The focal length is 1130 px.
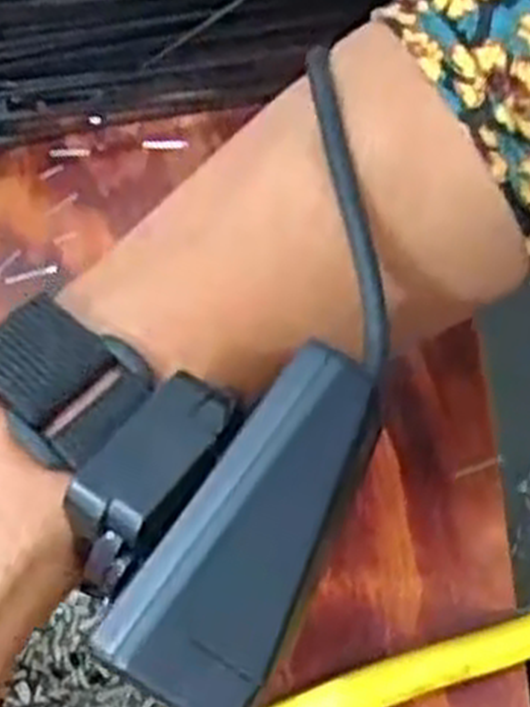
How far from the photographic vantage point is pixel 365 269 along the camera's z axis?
0.232m

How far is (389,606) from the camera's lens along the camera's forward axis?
1.037 ft

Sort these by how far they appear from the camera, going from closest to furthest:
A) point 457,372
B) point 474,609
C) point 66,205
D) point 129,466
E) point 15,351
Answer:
point 129,466 → point 15,351 → point 474,609 → point 457,372 → point 66,205

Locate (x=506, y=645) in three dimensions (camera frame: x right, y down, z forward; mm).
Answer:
(63, 77, 293)

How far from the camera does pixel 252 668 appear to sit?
0.199 m

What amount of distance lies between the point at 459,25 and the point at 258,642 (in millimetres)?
144

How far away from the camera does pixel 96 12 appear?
1.323ft

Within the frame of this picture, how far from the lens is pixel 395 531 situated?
32.4 cm

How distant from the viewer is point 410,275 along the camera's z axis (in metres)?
0.249

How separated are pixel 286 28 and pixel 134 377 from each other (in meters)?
0.220

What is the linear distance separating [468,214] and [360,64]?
4.2cm

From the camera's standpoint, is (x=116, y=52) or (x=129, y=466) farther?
(x=116, y=52)

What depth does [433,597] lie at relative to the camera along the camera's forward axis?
0.314 m

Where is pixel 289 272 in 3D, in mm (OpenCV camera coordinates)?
(5, -17, 236)

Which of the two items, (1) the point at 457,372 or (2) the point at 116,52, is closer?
(1) the point at 457,372

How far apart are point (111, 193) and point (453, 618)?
0.196 m

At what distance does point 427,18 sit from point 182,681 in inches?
6.13

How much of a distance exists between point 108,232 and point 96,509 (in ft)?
0.683

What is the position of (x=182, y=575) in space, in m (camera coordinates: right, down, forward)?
(-0.014, 0.039, 0.201)

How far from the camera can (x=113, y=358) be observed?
0.737 feet

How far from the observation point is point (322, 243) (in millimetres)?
236

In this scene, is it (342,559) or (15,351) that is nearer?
(15,351)

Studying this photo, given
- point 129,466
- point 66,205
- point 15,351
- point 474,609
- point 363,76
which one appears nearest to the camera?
point 129,466
